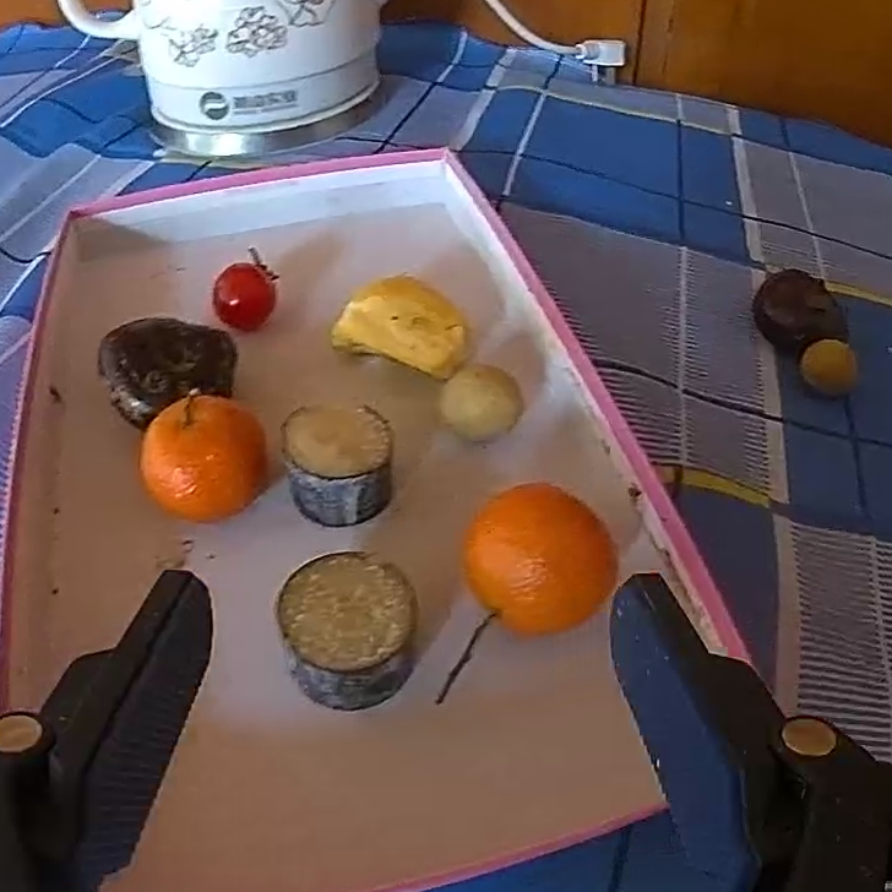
To keep a napkin apart from the small red fruit at x=246, y=289, which side of the photo, right or left, should it be placed on?
A. left
B. right
Answer: B
Which way could the small red fruit at x=246, y=289 slide in the image and risk hitting the pale round fruit at x=478, y=400, right or left?
A. left
B. right
Answer: B
If the pale round fruit at x=478, y=400 and the dark wrinkled fruit at x=158, y=362 got mixed up and traded places, where would the pale round fruit at x=478, y=400 sit relative to the dark wrinkled fruit at x=158, y=362 afterward, right or left?
A. right
B. left
Answer: B
If this photo were rotated 90 degrees counterclockwise, would the dark wrinkled fruit at x=158, y=362 end up nearer the bottom or top?
A. bottom
B. top
Answer: A
